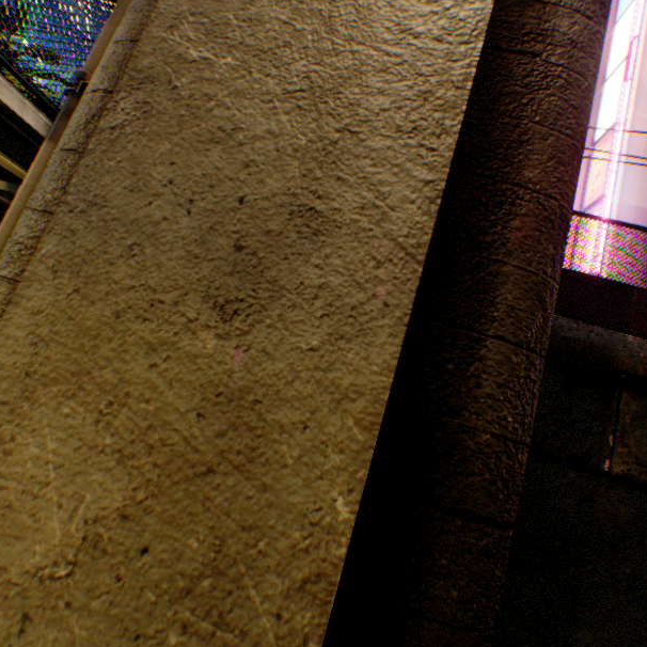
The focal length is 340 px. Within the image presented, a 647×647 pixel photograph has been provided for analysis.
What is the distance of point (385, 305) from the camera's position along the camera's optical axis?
4.15 ft

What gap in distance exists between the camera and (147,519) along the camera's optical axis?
116cm

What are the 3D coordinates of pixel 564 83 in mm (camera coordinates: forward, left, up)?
(1871, -1319, 1315)

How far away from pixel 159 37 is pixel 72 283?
3.97 ft

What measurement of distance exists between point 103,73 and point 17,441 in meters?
2.15

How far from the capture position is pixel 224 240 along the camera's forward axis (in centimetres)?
135

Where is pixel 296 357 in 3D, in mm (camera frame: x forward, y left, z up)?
(1244, 100, -122)

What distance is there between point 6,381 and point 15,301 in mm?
314

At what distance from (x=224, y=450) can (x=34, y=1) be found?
4857 centimetres

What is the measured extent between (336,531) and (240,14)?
2.20 meters

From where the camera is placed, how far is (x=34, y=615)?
1122mm

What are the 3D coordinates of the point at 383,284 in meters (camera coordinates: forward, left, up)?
(1.28, -0.23, 0.15)

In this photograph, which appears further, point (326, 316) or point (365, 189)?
point (365, 189)

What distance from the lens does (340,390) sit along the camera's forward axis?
121cm

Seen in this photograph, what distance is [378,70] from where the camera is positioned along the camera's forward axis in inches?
57.7

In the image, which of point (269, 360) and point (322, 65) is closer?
point (269, 360)

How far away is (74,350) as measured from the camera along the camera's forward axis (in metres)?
1.29

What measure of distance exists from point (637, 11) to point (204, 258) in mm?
24406

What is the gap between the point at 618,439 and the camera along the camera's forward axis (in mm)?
3601

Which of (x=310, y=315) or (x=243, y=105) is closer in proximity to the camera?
(x=310, y=315)

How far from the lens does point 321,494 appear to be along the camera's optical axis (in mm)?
1150
